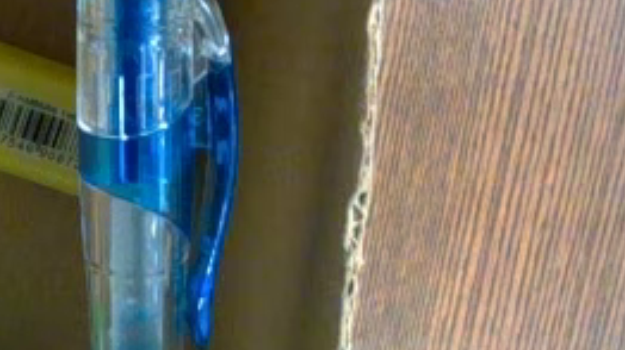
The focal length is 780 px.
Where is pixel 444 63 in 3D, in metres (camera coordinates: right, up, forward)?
(0.029, 0.026, 0.186)

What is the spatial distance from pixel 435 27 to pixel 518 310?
0.072 metres

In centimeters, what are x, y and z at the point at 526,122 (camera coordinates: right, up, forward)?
(4.8, 1.2, 19.3)

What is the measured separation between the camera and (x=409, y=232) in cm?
19.2

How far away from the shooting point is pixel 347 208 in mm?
87

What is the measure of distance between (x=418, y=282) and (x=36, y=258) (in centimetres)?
9.1

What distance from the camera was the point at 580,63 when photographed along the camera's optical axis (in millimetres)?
194

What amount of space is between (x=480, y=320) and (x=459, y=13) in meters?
0.074

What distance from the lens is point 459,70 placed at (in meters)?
0.187

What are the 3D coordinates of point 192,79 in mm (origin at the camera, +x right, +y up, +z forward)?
(-12, 9, 74)

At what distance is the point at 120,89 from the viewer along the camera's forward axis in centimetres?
6.9

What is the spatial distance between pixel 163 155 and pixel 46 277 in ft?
0.371

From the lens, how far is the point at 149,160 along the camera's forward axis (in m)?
0.072

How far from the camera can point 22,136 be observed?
0.483 ft

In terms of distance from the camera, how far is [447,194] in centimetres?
19.2

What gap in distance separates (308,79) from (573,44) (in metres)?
0.111

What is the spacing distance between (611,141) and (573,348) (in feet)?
0.170

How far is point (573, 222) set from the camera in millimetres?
201
